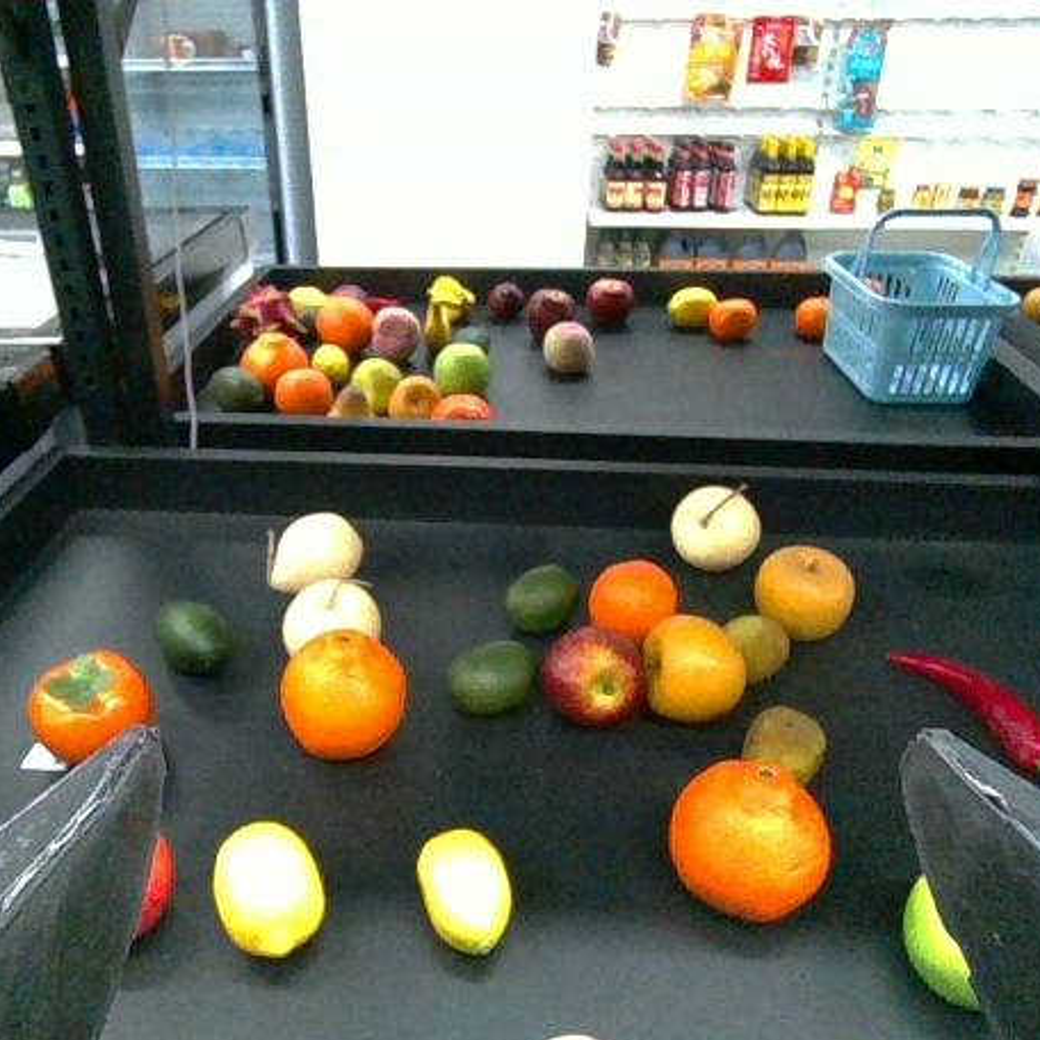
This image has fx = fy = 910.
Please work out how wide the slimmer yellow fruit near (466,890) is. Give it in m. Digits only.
0.056
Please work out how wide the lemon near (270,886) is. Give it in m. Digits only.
0.064
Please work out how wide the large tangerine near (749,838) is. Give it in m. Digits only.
0.098
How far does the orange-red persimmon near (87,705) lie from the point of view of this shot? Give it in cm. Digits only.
67.7
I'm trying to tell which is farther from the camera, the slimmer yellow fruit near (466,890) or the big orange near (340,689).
big orange
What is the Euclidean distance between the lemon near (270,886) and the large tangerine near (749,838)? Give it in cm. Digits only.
29.3
